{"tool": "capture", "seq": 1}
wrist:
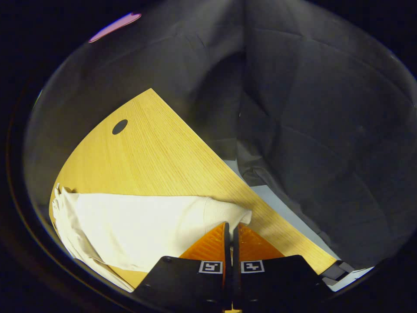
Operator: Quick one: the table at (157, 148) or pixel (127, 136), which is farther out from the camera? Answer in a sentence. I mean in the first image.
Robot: Pixel (127, 136) sits farther back.
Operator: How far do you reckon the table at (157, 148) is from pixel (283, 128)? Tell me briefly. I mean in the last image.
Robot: Around 15.4 inches.
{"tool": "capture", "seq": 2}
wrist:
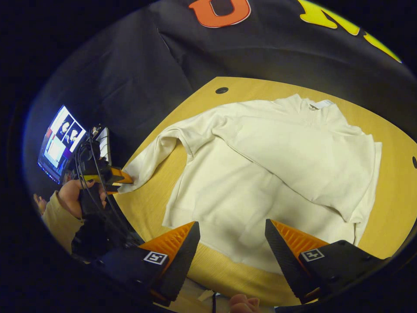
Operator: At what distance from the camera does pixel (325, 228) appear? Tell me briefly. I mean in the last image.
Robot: Depth: 5.9 inches.
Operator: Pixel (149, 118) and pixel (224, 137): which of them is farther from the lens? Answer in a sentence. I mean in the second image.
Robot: Pixel (149, 118), it's more distant.
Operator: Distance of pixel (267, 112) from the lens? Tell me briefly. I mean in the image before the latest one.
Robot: Somewhere near 17.3 inches.
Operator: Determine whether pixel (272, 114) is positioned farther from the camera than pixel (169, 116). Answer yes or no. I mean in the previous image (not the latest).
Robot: Yes
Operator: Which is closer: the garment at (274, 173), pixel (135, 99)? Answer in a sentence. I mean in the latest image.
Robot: It looks like the garment at (274, 173) is nearer.
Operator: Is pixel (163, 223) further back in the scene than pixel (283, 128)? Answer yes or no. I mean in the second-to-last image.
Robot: No
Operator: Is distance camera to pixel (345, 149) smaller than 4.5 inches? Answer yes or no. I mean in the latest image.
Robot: No
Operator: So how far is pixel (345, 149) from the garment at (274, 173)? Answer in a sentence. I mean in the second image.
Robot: It comes to 7.7 inches.
